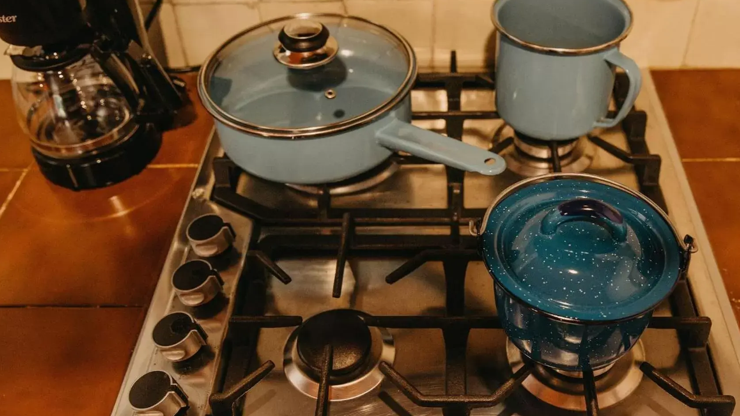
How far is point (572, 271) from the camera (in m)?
0.51
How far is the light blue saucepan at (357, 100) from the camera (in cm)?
70.6
